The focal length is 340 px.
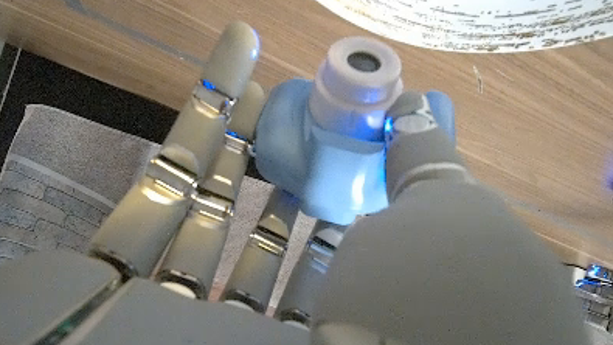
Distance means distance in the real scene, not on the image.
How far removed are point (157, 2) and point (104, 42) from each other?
174mm

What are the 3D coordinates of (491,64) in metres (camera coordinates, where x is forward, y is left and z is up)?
(0.279, -0.141, 0.075)

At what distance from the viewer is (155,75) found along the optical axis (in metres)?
0.511

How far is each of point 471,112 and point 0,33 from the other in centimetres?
67.9

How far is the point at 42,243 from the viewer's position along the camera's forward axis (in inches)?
21.06

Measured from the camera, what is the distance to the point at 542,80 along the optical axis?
0.907 feet

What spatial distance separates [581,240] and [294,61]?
0.622 meters

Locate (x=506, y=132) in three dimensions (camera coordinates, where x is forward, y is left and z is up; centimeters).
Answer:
(36.6, -20.6, 3.5)

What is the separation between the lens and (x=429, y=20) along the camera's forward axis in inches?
9.65

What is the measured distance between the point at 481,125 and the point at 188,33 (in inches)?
12.45

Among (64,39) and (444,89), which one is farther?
(64,39)

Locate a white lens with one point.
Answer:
[359,89]

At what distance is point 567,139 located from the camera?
342mm

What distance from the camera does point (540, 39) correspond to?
224mm

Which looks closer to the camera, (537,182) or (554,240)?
(537,182)

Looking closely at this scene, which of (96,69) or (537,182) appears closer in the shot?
(537,182)

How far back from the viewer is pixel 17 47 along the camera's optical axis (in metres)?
0.592

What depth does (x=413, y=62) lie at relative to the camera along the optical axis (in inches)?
12.08
